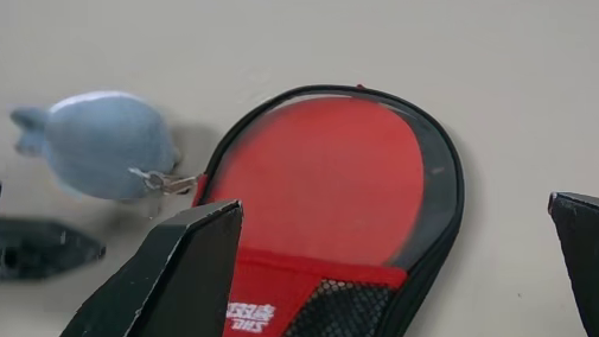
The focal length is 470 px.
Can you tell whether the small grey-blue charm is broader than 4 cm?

Yes

